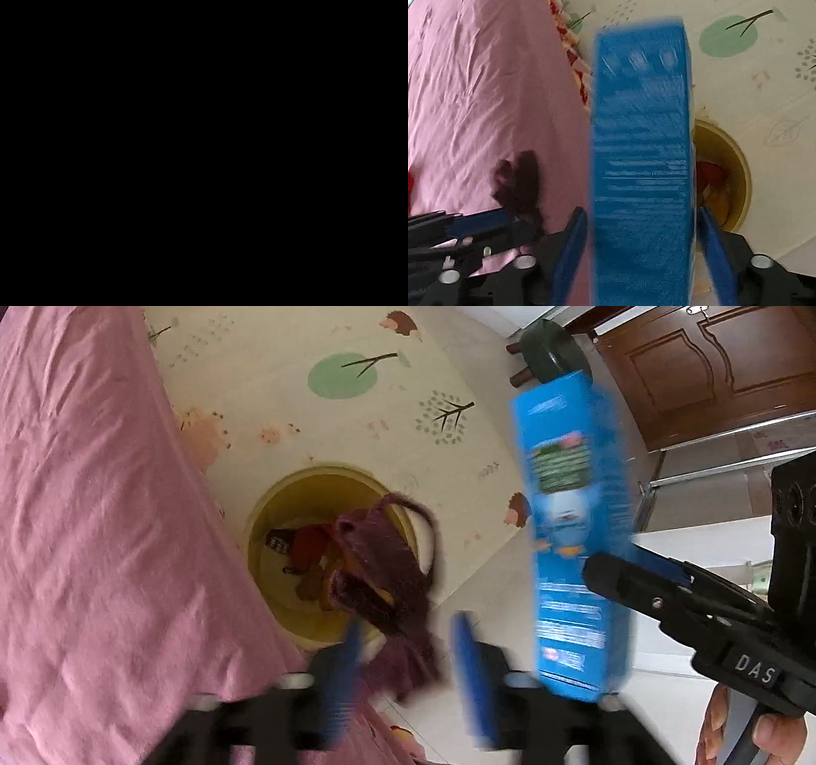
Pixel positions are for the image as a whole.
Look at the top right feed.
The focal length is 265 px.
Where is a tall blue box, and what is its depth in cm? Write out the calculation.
Pixel: (643, 192)
Opposite edges: (589, 194), (695, 196)
Size in the image = √((695 − 589)² + (196 − 194)²) = 106 px
Actual size ≈ 4.3 cm
Distance from the camera = focal length × actual size ÷ size in the image = 265 × 4.3 ÷ 106 = 10.8 cm
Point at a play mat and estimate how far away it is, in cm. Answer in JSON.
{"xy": [772, 28], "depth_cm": 74.4}
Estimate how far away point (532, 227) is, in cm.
15.9
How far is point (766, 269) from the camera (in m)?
0.070
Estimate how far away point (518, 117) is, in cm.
35.8
